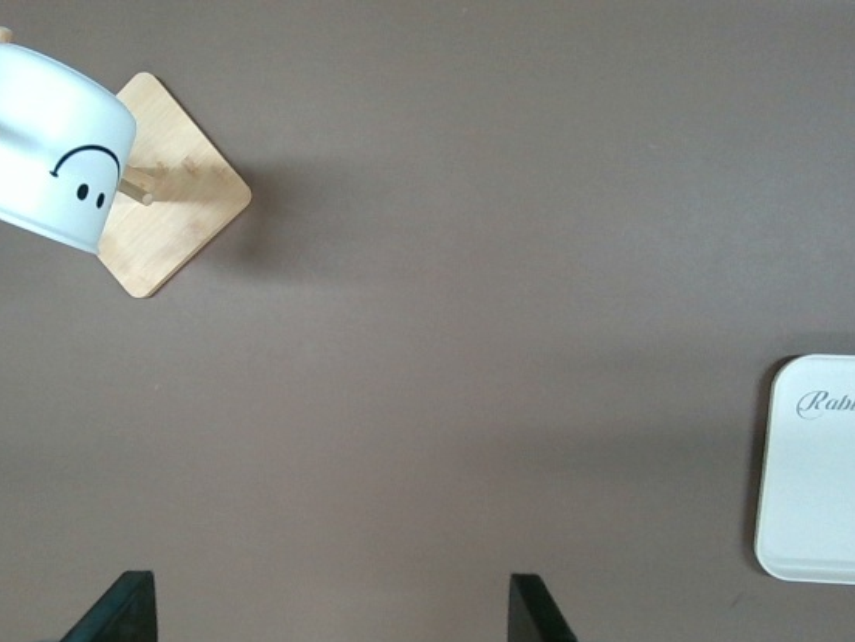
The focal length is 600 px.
The separation between the fingertips and the cup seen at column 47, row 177 measures 27.7 cm.
